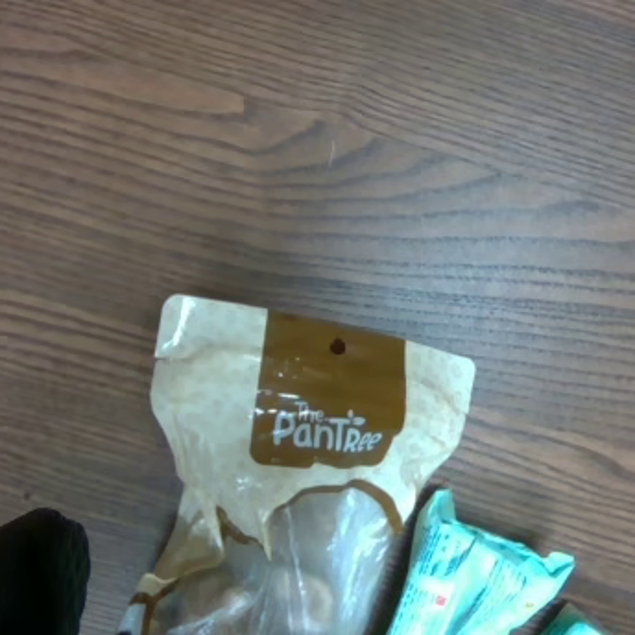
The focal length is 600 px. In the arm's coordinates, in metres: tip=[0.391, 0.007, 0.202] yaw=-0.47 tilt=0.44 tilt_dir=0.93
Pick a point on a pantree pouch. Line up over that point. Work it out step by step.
Pantree pouch: at (311, 408)
Where the gripper would land: (331, 406)
Offset right in the picture: about -0.009 m
Offset up in the picture: about 0.000 m
Picture right, in the arm's axes = (cos(yaw), sin(yaw)) = (cos(-0.47), sin(-0.47)) = (0.892, -0.453)
Picture up, in the arm's axes = (-sin(yaw), cos(yaw)) = (0.453, 0.892)
Move = offset right * picture right + offset up * picture up = -0.009 * (0.892, -0.453) + 0.000 * (0.453, 0.892) = (-0.008, 0.004) m
New position = tip + move = (0.391, 0.007) + (-0.008, 0.004) = (0.383, 0.011) m
Distance to move = sqrt((-0.008)^2 + 0.004^2) = 0.009 m
Lined up to begin with (within 0.02 m)? 0.009 < 0.02, so yes
